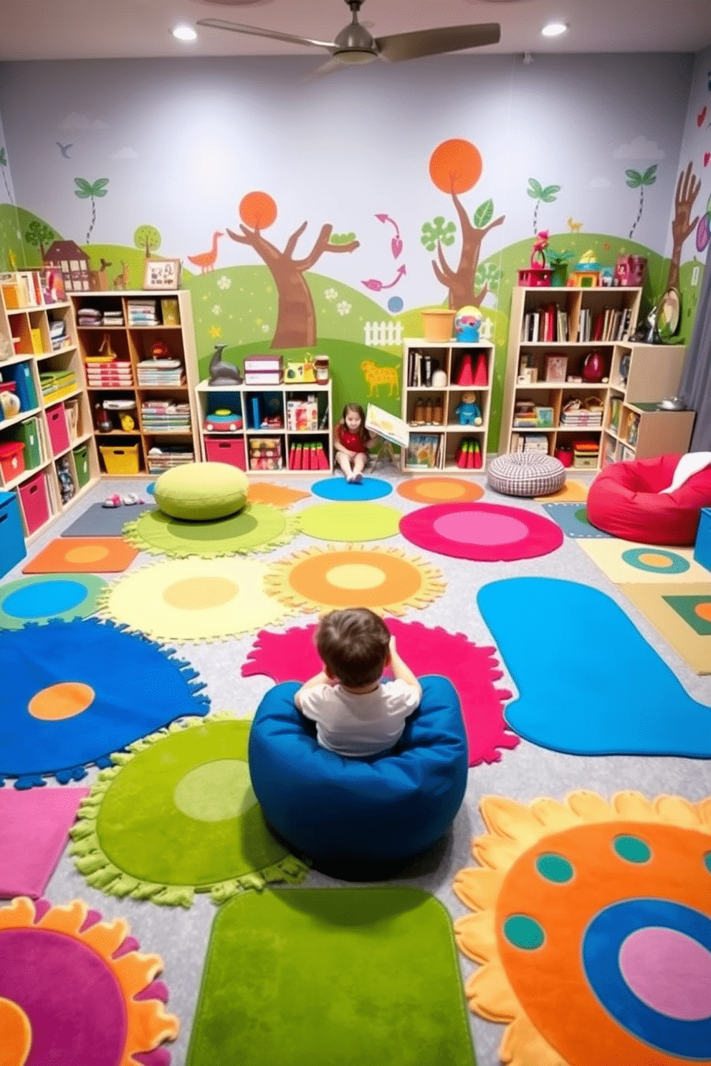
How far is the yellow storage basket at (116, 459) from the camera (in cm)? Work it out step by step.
Opposite edges: (100, 453), (139, 453)
Real size ≈ 35.5 cm
Size in the image = 139 - 100 = 39 px
Focal length ≈ 690 px
Distance from the camera = focal length · real size / size in the image = 690 · 35.5 / 39 = 628.1 cm
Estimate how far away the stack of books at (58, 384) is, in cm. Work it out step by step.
Opposite edges: (41, 389), (76, 382)
Real size ≈ 28.5 cm
Size in the image = √((76 - 41)² + (389 - 382)²) = 36 px
Distance from the camera = focal length · real size / size in the image = 690 · 28.5 / 36 = 546.2 cm
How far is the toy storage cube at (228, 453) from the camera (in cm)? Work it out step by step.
Opposite edges: (205, 453), (245, 453)
Real size ≈ 35.8 cm
Size in the image = 245 - 205 = 40 px
Distance from the camera = focal length · real size / size in the image = 690 · 35.8 / 40 = 617.5 cm
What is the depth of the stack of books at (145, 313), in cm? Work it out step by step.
Opposite edges: (127, 312), (156, 313)
Real size ≈ 24.9 cm
Size in the image = √((156 - 127)² + (313 - 312)²) = 29 px
Distance from the camera = focal length · real size / size in the image = 690 · 24.9 / 29 = 592.4 cm
